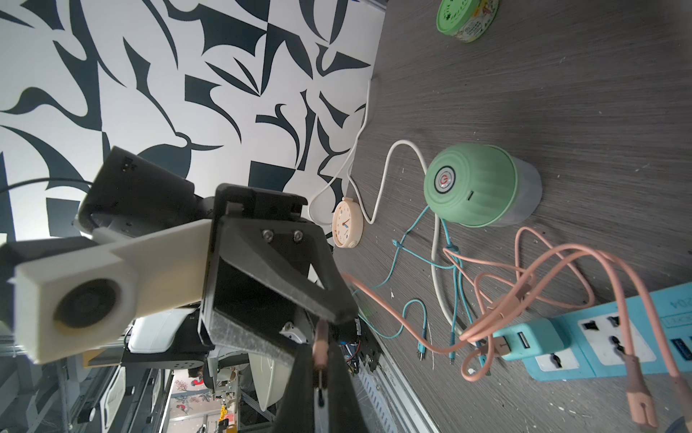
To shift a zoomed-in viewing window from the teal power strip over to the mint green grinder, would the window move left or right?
Left.

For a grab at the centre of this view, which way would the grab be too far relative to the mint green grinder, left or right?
Left.

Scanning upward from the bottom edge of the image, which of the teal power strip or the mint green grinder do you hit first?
The teal power strip.

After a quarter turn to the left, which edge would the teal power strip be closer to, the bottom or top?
Top.

